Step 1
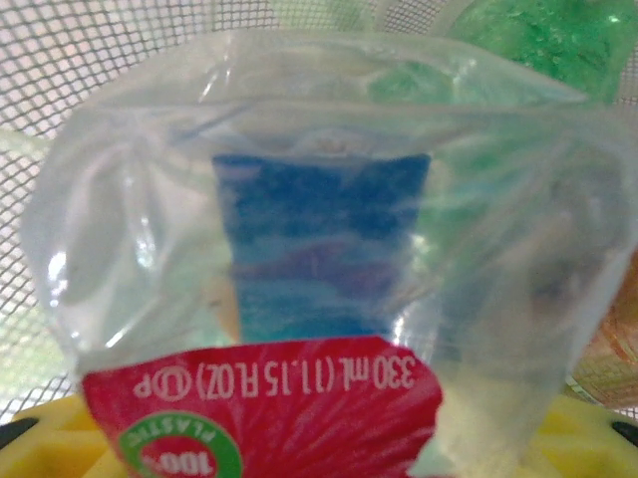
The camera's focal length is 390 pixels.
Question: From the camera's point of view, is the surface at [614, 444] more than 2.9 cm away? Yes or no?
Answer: Yes.

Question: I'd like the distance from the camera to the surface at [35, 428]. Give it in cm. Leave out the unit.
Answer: 6.1

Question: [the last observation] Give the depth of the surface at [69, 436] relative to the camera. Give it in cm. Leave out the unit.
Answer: 5.9

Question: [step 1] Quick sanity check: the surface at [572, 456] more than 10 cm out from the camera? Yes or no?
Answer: No.

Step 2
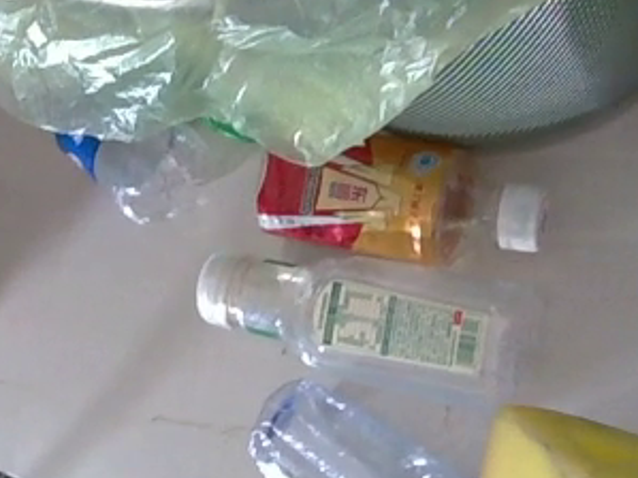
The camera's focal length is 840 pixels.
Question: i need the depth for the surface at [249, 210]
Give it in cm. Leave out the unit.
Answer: 48.7

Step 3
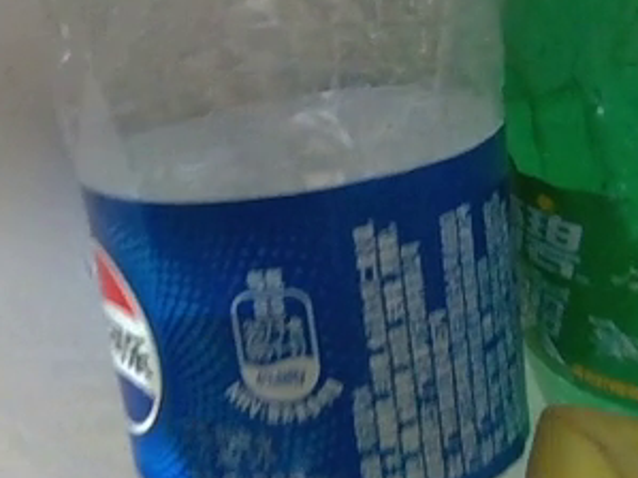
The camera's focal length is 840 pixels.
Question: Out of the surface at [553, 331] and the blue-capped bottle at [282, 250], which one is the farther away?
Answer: surface at [553, 331]

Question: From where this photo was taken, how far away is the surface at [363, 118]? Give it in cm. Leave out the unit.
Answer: 9.0

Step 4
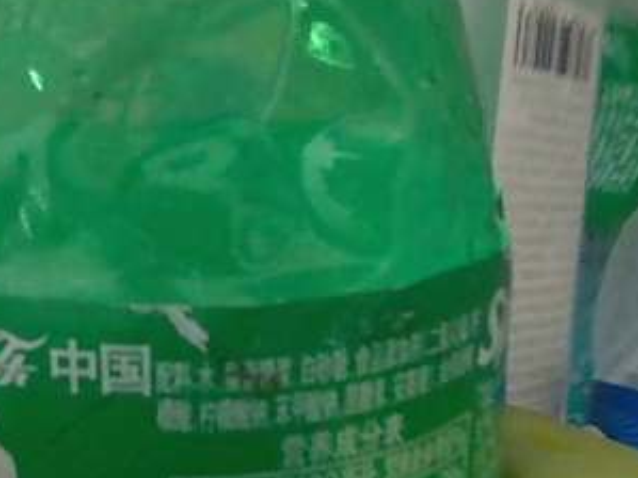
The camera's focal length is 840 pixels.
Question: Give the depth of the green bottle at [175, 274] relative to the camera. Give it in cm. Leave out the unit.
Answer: 5.4

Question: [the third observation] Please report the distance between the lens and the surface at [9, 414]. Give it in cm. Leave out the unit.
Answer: 15.0

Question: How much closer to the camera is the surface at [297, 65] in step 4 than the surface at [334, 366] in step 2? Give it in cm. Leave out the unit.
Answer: 34.5

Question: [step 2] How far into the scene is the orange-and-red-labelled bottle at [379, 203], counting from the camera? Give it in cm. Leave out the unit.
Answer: 40.0

